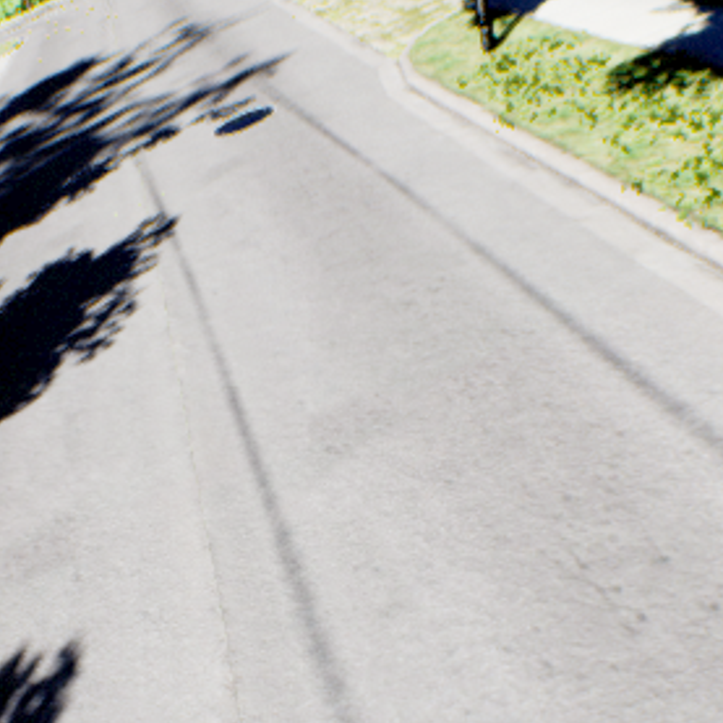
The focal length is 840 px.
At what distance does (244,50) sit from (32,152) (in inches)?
211

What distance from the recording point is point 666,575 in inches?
181

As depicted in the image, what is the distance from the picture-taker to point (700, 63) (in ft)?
34.5

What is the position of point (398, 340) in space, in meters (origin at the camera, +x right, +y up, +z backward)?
(0.29, 0.13, -7.59)

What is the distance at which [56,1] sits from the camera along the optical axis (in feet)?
173

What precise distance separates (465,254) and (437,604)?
4.50m

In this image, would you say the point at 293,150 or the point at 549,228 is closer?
the point at 549,228

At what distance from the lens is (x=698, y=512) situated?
16.2 feet

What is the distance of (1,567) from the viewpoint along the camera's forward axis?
6376mm

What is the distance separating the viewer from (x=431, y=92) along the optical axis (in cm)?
1296

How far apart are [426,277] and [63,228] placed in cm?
784

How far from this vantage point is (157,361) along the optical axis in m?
8.69

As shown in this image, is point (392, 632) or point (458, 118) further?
point (458, 118)

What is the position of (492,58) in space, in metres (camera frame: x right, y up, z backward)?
(1.72, 4.05, -13.07)

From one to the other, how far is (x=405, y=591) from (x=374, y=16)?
52.2ft

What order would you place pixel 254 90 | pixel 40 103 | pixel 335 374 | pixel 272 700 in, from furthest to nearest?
1. pixel 40 103
2. pixel 254 90
3. pixel 335 374
4. pixel 272 700

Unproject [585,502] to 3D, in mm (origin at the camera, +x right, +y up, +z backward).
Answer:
(1360, -898, -5247)

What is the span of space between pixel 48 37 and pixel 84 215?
2852cm

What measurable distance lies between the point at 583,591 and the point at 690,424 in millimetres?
1537

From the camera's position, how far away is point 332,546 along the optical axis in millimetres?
5510

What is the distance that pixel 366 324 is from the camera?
800 centimetres

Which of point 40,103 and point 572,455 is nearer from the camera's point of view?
point 572,455

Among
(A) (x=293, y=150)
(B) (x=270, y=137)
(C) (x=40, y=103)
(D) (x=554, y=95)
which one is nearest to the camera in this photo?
(D) (x=554, y=95)
